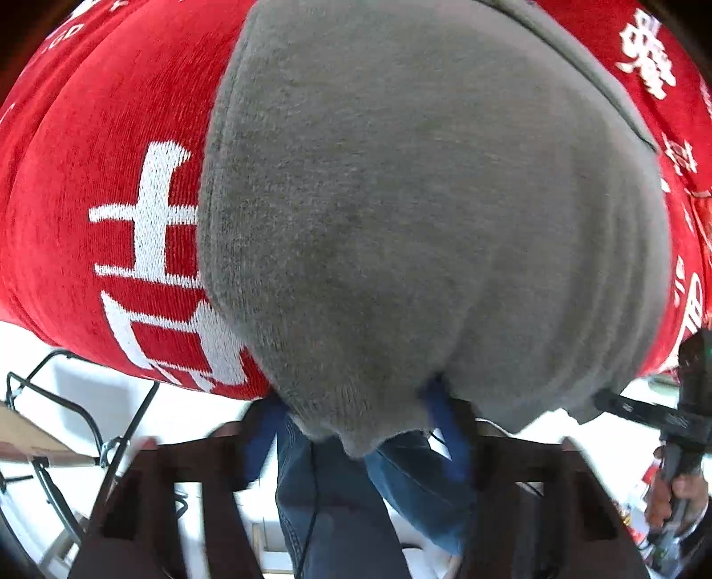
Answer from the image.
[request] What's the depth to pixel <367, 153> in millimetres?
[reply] Approximately 76 mm.
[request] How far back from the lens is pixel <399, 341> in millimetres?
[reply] Approximately 103 mm.
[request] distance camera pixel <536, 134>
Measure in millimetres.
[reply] Approximately 76 mm.
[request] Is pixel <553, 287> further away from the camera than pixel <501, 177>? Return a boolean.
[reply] True
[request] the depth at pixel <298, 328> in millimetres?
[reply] Approximately 93 mm.
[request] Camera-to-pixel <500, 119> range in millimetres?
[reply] Approximately 74 mm.
